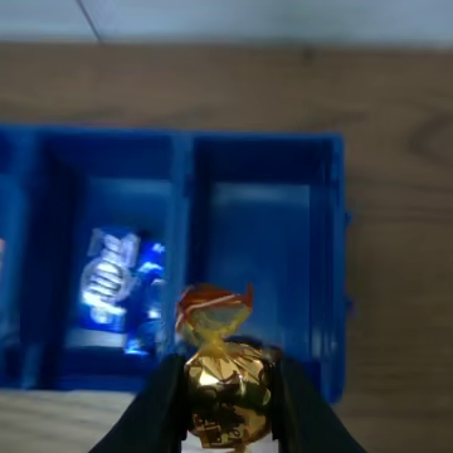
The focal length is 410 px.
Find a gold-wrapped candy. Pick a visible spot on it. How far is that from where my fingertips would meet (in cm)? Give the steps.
Where the fingertips would meet: at (240, 357), depth ≈ 9.9 cm
Gold-wrapped candy: at (229, 369), depth ≈ 8.2 cm
Ahead = object depth − fingertip depth = 8.2 − 9.9 = -1.7 cm
Right of the fingertips ≈ -0.2 cm
Down from the fingertips ≈ -0.3 cm
Total distance = √(ahead² + right² + down²) = √((-1.7)² + (-0.2)² + (-0.3)²) = 1.7 cm
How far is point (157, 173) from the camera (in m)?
0.31
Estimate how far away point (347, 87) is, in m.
0.34
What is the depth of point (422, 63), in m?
0.35
